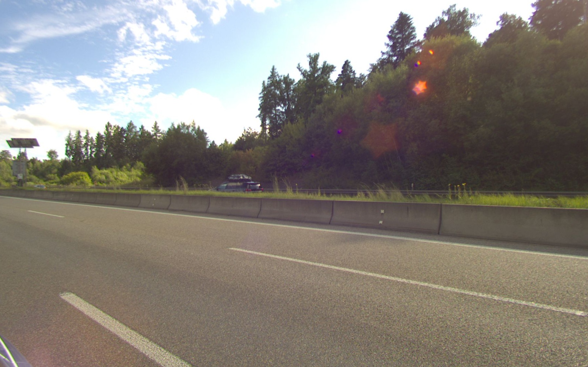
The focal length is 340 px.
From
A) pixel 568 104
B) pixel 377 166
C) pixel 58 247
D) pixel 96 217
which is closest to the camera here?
pixel 58 247

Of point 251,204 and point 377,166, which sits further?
point 377,166

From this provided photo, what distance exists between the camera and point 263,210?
13.9 meters

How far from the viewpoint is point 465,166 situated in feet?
95.8

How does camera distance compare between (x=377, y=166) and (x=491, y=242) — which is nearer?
(x=491, y=242)

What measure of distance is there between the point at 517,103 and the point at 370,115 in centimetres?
1228

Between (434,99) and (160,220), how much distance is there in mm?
26676

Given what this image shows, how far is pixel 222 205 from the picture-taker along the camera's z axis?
15576 mm

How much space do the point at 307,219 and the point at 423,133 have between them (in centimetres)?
2225

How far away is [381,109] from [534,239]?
26714mm

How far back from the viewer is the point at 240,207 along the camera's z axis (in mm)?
14868

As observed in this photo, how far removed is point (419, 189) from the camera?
30834 millimetres

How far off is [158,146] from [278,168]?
25.1m

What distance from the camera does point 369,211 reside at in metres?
11.0

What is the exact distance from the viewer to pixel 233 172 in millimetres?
54749

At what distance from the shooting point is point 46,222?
44.0 ft

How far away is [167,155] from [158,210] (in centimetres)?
4126

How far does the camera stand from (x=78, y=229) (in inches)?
433

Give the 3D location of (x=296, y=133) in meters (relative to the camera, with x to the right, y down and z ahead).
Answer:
(0.34, -6.37, 45.35)

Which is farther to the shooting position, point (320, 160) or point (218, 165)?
point (218, 165)

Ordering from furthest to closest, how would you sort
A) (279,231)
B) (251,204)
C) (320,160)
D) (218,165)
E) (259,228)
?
(218,165) → (320,160) → (251,204) → (259,228) → (279,231)

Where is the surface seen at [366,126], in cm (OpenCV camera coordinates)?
(703, -549, 3404)

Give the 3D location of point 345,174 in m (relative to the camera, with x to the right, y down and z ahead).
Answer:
(5.94, -1.08, 40.25)
